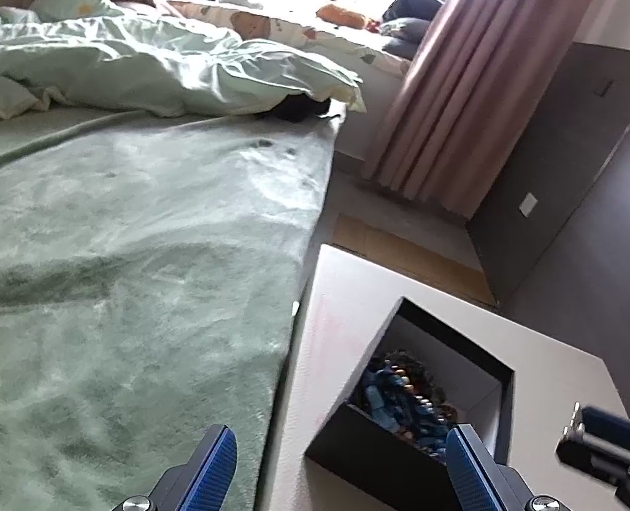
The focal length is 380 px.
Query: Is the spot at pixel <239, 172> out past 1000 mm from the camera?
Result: no
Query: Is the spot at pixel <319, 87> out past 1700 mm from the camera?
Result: no
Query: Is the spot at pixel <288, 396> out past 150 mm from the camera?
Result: yes
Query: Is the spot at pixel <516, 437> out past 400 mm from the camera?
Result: no
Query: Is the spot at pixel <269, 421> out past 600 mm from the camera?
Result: no
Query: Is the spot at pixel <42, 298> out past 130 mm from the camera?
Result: yes
